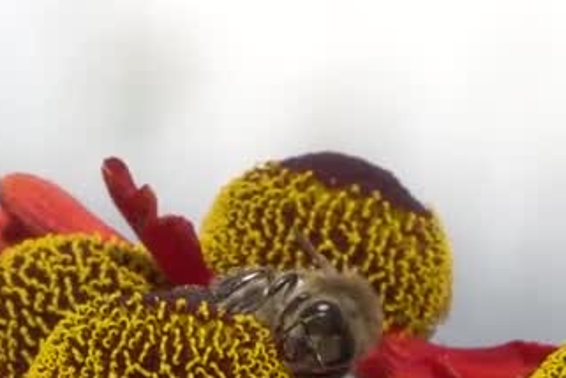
In camera coordinates, the narrow red petal tip located at column 452, row 375 has a depth of 24.2 centimeters.
Measured from the camera, the bee is 21.9 centimeters away.
